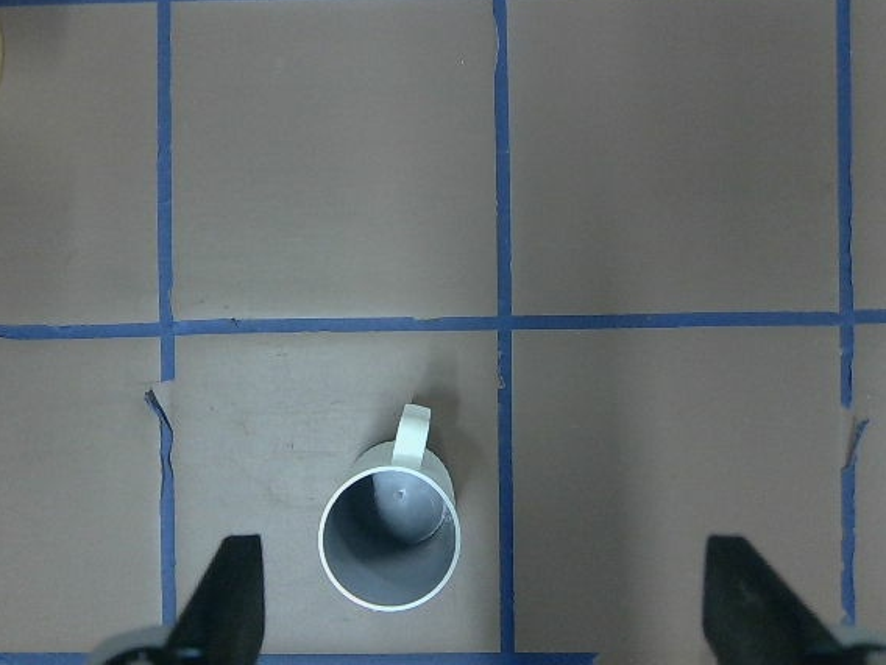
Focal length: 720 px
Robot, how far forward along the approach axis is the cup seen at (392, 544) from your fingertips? about 334 millimetres
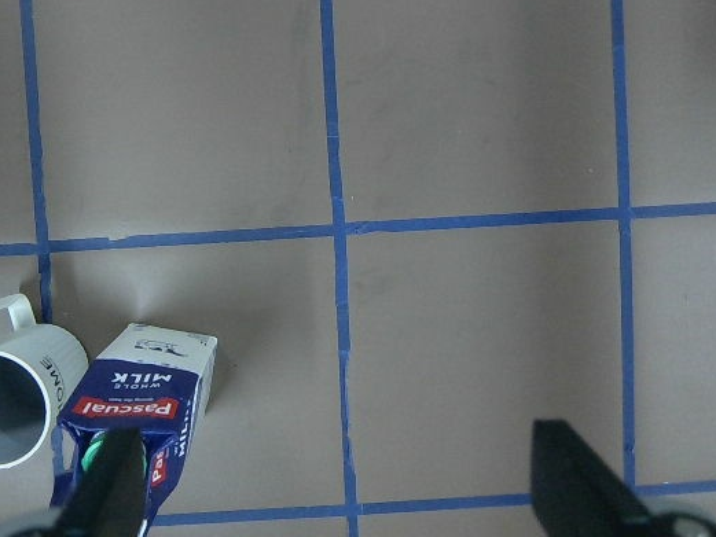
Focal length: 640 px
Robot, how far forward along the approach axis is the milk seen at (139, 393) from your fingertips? about 220 millimetres
